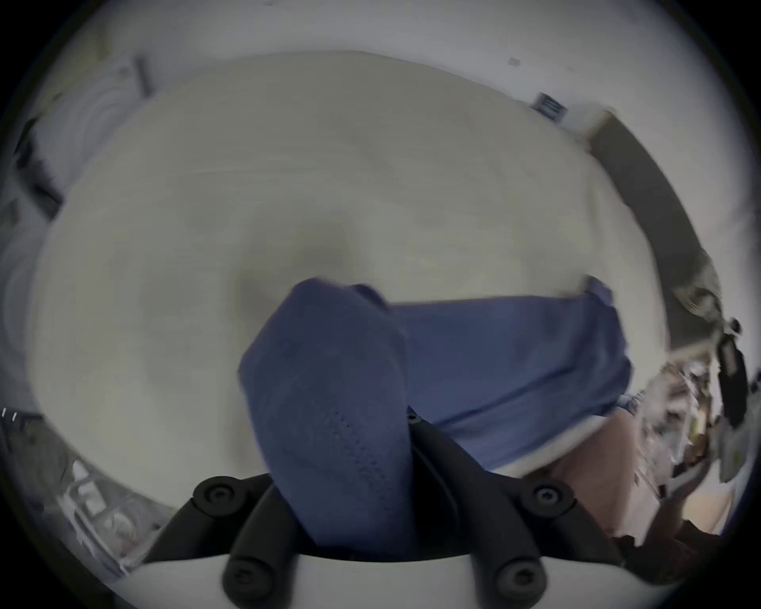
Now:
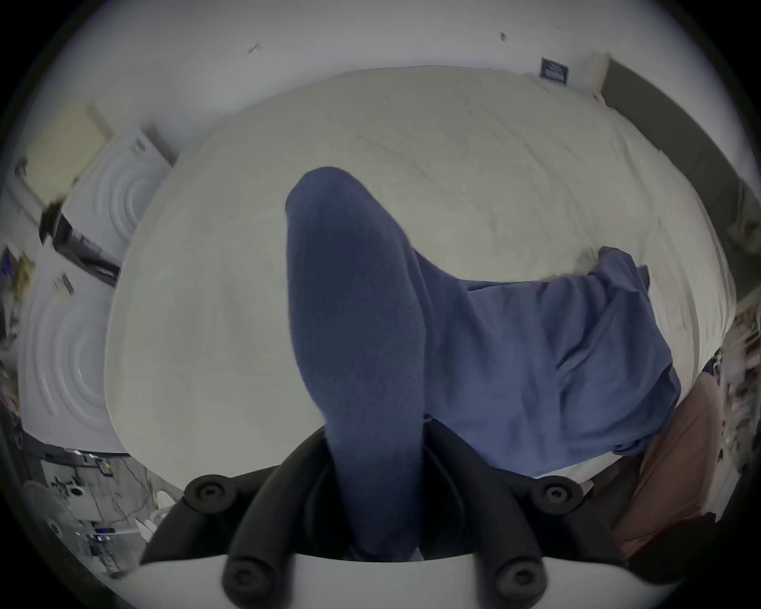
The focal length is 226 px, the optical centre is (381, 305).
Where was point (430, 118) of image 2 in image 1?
[386, 109]
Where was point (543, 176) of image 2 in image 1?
[475, 194]
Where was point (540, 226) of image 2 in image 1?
[454, 239]
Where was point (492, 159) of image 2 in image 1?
[429, 164]
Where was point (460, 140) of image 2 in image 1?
[405, 137]
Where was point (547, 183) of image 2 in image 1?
[477, 202]
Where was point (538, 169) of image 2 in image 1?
[473, 186]
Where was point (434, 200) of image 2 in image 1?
[351, 187]
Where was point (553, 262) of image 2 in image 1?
[456, 277]
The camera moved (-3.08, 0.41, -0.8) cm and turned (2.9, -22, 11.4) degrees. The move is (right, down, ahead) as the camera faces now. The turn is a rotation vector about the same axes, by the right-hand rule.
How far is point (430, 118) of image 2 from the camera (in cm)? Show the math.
In image 1: (386, 109)
Lens distortion: too large to triangulate
Depth ~ 30.1 cm
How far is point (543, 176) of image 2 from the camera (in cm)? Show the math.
In image 1: (475, 194)
Lens distortion: too large to triangulate
Depth ~ 22.4 cm
